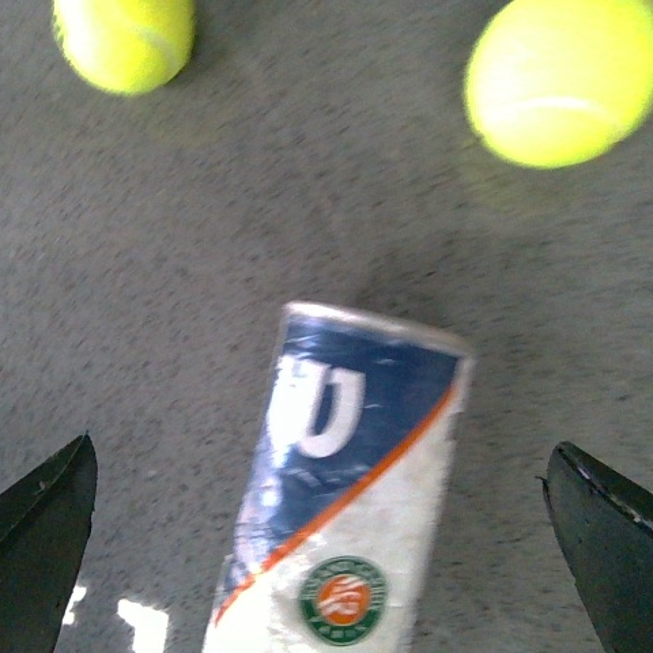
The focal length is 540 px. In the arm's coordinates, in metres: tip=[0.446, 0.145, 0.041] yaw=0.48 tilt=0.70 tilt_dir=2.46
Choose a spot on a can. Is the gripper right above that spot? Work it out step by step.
Can: pixel (325, 567)
Where the gripper would land: (364, 431)
Gap right in the picture ≈ -0.013 m
Gap up in the picture ≈ -0.043 m
Picture right, in the arm's axes = (cos(yaw), sin(yaw)) = (cos(0.48), sin(0.48)) = (0.887, 0.462)
Picture up, in the arm's axes = (-sin(yaw), cos(yaw)) = (-0.462, 0.887)
Move = gap right × picture right + gap up × picture up = -0.013 × (0.887, 0.462) + (-0.043) × (-0.462, 0.887) = (0.008, -0.044) m
Target = tip + move = (0.446, 0.145) + (0.008, -0.044) = (0.454, 0.101) m
Distance to move = √(0.008² + (-0.044)²) = 0.045 m
Lined up (within 0.02 m)? 0.045 ≥ 0.02, so no
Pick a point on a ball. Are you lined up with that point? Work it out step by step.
Ball: pixel (563, 74)
Where the gripper would land: (364, 431)
Gap right in the picture ≈ 0.065 m
Gap up in the picture ≈ 0.121 m
Picture right, in the arm's axes = (cos(yaw), sin(yaw)) = (cos(0.48), sin(0.48)) = (0.887, 0.462)
Picture up, in the arm's axes = (-sin(yaw), cos(yaw)) = (-0.462, 0.887)
Move = gap right × picture right + gap up × picture up = 0.065 × (0.887, 0.462) + 0.121 × (-0.462, 0.887) = (0.002, 0.137) m
Target = tip + move = (0.446, 0.145) + (0.002, 0.137) = (0.448, 0.282) m
Distance to move = √(0.002² + 0.137²) = 0.137 m
Lined up (within 0.02 m)? 0.137 ≥ 0.02, so no
